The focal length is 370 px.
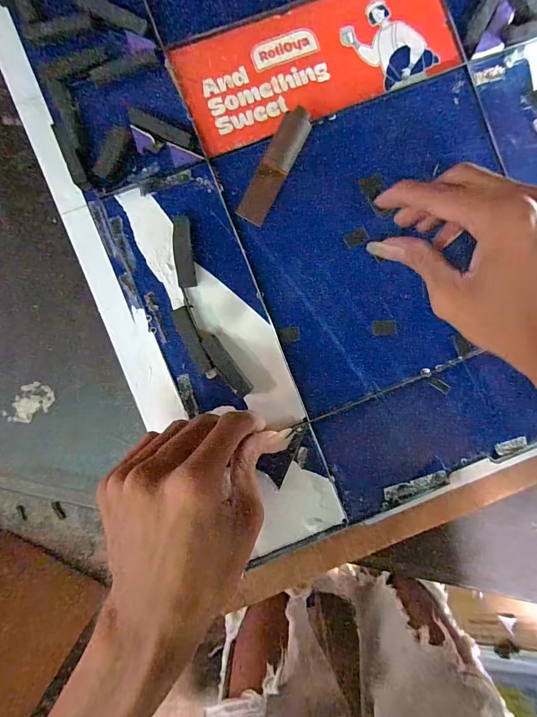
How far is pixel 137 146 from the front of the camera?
0.248 m

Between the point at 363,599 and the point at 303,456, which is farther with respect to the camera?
the point at 363,599

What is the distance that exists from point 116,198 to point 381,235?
188 mm

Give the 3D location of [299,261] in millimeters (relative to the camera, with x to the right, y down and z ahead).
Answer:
(23, -71, 262)

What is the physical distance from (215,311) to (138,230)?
7.7cm

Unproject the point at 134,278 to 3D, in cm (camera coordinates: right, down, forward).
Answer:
(-9.3, -5.8, 26.4)

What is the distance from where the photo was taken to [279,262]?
260 mm

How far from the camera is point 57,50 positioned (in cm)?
24.1

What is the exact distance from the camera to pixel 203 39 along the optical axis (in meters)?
0.247

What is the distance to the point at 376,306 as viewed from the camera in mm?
265

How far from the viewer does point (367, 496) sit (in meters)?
0.276

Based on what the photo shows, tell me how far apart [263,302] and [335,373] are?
73 mm

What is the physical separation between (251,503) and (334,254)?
0.175m

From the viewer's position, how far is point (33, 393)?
28.8 cm

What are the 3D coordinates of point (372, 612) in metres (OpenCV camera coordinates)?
(0.160, 0.379, 0.577)

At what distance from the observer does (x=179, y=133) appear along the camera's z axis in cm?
25.0

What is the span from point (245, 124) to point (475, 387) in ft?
0.834

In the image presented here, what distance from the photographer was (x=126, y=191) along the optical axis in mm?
255

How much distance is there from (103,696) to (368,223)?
0.310 metres

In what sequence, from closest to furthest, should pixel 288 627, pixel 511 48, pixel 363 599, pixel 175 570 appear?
pixel 175 570, pixel 511 48, pixel 288 627, pixel 363 599

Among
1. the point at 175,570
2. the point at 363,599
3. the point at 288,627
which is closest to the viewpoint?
the point at 175,570

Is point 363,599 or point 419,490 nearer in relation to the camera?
point 419,490

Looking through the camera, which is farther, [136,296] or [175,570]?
[136,296]
